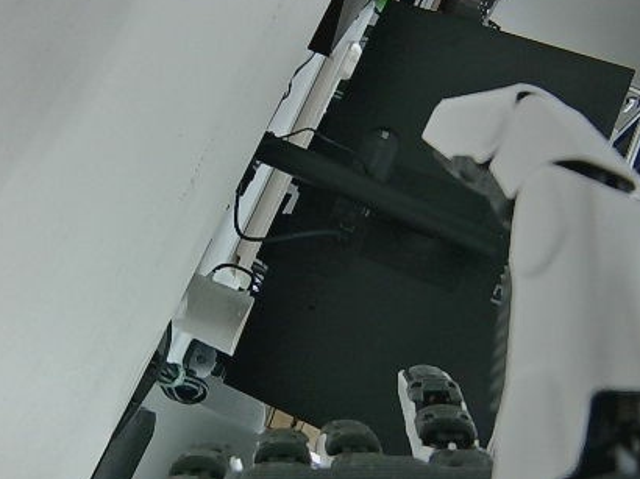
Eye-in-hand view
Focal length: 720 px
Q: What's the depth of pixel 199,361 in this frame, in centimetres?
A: 116.7
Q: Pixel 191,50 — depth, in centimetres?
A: 43.2
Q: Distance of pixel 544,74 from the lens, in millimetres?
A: 879
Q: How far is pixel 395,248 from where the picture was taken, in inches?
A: 33.8
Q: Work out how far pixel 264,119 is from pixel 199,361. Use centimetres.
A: 61.0
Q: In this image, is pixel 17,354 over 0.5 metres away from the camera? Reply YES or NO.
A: NO
